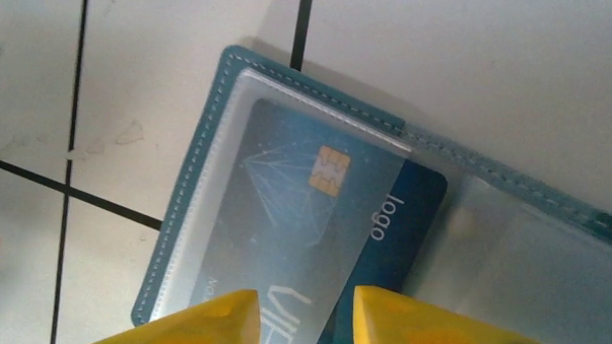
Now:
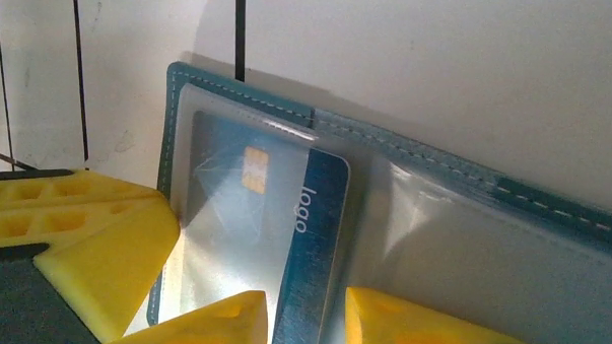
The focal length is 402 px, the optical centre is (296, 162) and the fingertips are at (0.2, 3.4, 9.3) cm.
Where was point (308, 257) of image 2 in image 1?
[380, 265]
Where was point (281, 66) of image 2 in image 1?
[350, 67]
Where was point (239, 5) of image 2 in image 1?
[303, 7]
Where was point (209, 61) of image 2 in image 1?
[275, 50]
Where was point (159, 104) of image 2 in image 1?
[186, 96]
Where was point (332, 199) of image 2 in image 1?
[422, 211]
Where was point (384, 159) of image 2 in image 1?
[473, 180]
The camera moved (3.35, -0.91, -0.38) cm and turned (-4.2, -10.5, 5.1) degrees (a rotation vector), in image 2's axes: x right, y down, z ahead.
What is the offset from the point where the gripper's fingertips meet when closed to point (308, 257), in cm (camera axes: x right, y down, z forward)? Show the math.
Same point in image 1: (380, 265)
Lens distortion: small
Without the rotation = (380, 265) rotated by (4.2, 10.5, -5.1) degrees = (467, 228)
Shift in x = 467 − 308 = 159 px
Pixels from centre = 467 − 296 = 171 px
Depth = (focal length × move right − pixels from centre × move ahead) ÷ shift = (402 × 3.35 − 171 × (-0.38)) ÷ 159 = (1346.7 − (-64.98)) ÷ 159 = 1411.68 ÷ 159 = 8.9 cm
Right of the camera = (x − centre x) × depth ÷ focal length = (308 − 296) × 8.9 ÷ 402 = 0.3 cm
Down from the camera = (y − centre y) × depth ÷ focal length = (257 − 162) × 8.9 ÷ 402 = 2.1 cm
Offset = (right, down, depth) − fingertips = (0.3, 2.1, 8.9) − (0.2, 3.4, 9.3) = (0.1, -1.3, -0.4) cm
Between the fingers? maybe
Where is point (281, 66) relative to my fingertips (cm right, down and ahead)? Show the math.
Same point in image 1: (350, 67)
Lens distortion: small
Without the rotation = (350, 67) rotated by (4.2, 10.5, -5.1) degrees = (419, 22)
Shift in x = 419 − 281 = 138 px
Pixels from centre = 419 − 296 = 123 px
Depth = (focal length × move right − pixels from centre × move ahead) ÷ shift = (402 × 3.35 − 123 × (-0.38)) ÷ 138 = (1346.7 − (-46.74)) ÷ 138 = 1393.44 ÷ 138 = 10.1 cm
Right of the camera = (x − centre x) × depth ÷ focal length = (281 − 296) × 10.1 ÷ 402 = -0.4 cm
Down from the camera = (y − centre y) × depth ÷ focal length = (66 − 162) × 10.1 ÷ 402 = -2.4 cm
Offset = (right, down, depth) − fingertips = (-0.4, -2.4, 10.1) − (0.2, 3.4, 9.3) = (-0.6, -5.8, 0.8) cm
Between the fingers? no
